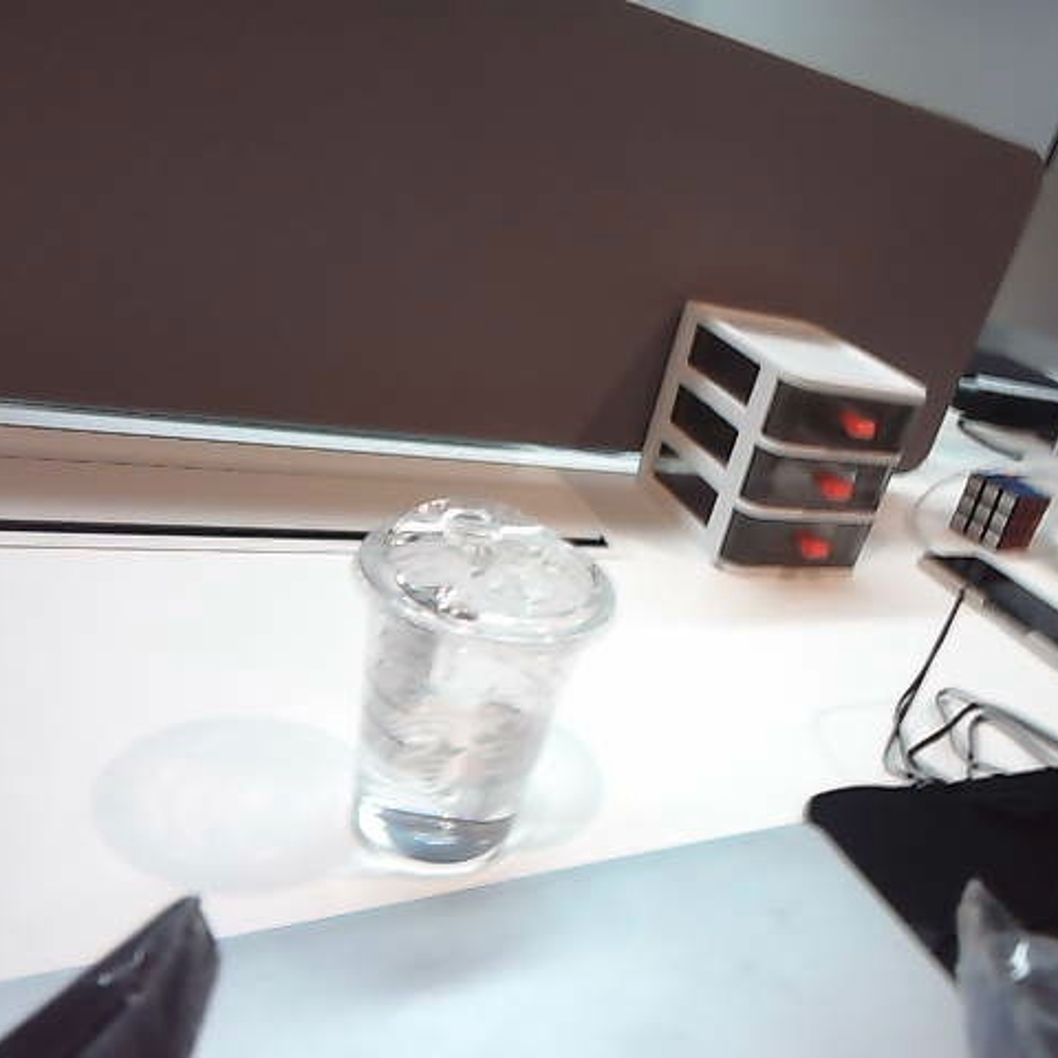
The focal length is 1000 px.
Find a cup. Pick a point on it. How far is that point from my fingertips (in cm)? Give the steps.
Where the fingertips would meet: pixel (582, 932), depth ≈ 9.5 cm
Cup: pixel (474, 686), depth ≈ 34.5 cm
Forward = object depth - fingertip depth = 34.5 - 9.5 = 25.0 cm
Right of the fingertips ≈ -6.2 cm
Down from the fingertips ≈ 1.6 cm
Total distance = sqrt(forward^2 + right^2 + down^2) = sqrt(25.0^2 + (-6.2)^2 + 1.6^2) = 25.8 cm
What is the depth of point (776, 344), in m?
0.730
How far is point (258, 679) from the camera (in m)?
0.464
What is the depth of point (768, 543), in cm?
72.4
